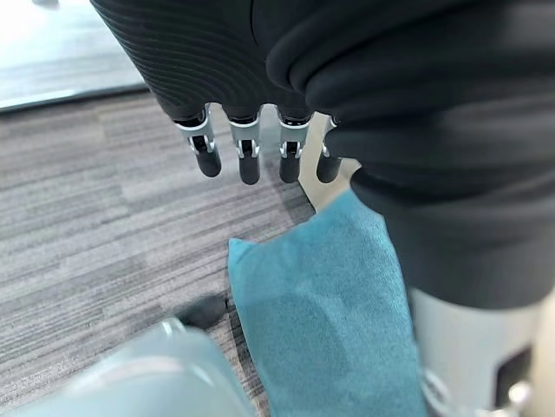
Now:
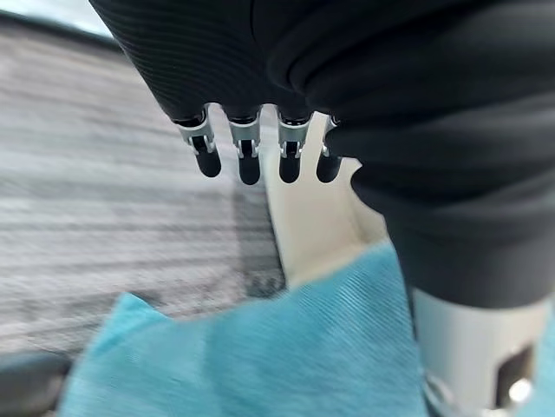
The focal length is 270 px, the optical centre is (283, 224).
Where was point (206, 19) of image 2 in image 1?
on the gripper
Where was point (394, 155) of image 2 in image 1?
on the gripper
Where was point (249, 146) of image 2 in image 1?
on the gripper
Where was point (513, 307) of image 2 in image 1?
on the gripper
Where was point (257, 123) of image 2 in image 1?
on the gripper
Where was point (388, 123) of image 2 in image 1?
on the gripper
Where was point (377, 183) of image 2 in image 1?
on the gripper
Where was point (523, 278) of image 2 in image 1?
on the gripper
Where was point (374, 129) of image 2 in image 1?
on the gripper
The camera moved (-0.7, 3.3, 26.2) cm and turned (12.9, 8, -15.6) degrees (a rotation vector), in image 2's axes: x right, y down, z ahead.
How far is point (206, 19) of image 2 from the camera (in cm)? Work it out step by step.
In image 1: it moves with the camera, so can't triangulate
Depth ≈ 6.5 cm
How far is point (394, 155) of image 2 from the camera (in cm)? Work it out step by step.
In image 1: it moves with the camera, so can't triangulate
Depth ≈ 5.7 cm
